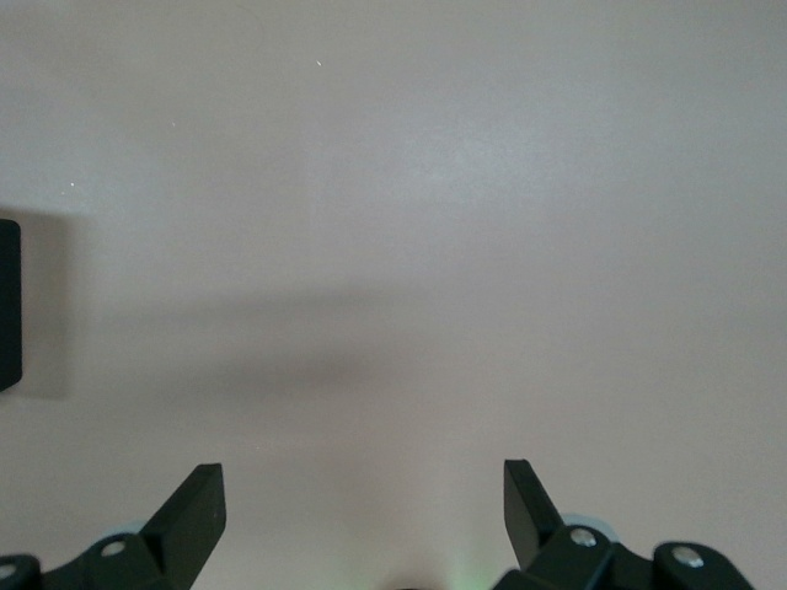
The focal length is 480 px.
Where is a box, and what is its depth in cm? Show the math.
Location: (9, 306)
Edge pixels: (11, 220), (11, 386)
Apparent size = 386 - 220 = 166 px
True size ≈ 21.9 cm
Distance from the camera = focal length · true size / apparent size = 480 · 21.9 / 166 = 63.3 cm
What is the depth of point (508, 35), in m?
0.578
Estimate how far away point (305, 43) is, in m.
0.581
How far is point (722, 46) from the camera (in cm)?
57.7
